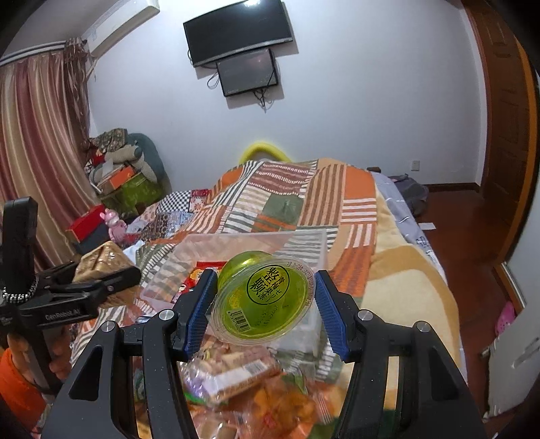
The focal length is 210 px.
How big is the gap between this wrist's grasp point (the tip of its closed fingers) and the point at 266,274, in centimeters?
2.3

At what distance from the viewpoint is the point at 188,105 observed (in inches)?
53.60

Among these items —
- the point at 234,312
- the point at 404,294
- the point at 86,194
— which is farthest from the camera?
the point at 86,194

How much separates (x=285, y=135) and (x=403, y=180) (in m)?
0.94

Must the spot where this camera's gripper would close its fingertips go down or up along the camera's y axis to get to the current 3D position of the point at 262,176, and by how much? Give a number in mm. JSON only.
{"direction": "up", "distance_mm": 199}

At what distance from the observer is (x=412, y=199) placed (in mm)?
1141

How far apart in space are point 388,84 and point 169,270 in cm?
166.0

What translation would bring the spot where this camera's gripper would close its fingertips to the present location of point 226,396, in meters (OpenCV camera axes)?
(-0.033, 0.114, 0.006)

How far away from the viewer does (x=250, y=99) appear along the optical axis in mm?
1291

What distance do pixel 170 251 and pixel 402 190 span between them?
1.41 m

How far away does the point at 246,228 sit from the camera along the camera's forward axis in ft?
1.89

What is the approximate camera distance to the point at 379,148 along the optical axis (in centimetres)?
133.1

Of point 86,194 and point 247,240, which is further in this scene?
point 86,194

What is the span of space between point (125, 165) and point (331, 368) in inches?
73.47

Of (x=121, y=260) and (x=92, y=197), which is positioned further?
(x=92, y=197)

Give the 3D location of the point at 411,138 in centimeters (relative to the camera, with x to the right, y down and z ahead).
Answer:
(115.3, -66.3, 121.9)

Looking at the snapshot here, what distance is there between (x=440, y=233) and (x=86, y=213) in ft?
7.40

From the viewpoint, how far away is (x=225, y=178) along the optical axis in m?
0.86

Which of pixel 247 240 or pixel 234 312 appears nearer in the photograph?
pixel 234 312

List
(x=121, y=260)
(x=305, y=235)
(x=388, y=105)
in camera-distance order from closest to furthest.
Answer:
1. (x=121, y=260)
2. (x=305, y=235)
3. (x=388, y=105)

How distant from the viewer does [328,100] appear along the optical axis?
1213 mm

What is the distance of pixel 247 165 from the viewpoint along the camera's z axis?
0.80 meters

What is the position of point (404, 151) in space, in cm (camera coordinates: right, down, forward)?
(110.8, -57.4, 129.0)

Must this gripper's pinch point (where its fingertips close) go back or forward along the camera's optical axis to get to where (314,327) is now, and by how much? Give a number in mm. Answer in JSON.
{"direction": "forward", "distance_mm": 46}

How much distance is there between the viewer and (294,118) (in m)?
1.33

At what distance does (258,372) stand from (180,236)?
1.640 ft

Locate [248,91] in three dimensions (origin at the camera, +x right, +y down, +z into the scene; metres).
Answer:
(-0.101, -0.905, 1.209)
